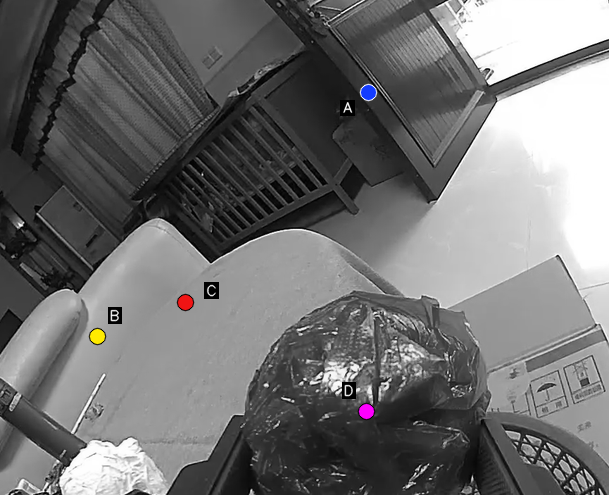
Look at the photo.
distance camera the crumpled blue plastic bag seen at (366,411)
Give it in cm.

The camera is 9.3 cm from the crumpled blue plastic bag seen at (366,411).

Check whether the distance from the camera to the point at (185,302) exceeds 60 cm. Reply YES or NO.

YES

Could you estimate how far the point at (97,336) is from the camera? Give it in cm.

Somewhere near 102.4 cm.

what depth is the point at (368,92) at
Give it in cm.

Close to 166.8 cm.

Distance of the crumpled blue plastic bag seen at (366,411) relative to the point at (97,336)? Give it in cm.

110.0 cm or so.

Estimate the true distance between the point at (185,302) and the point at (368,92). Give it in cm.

Approximately 119.1 cm.

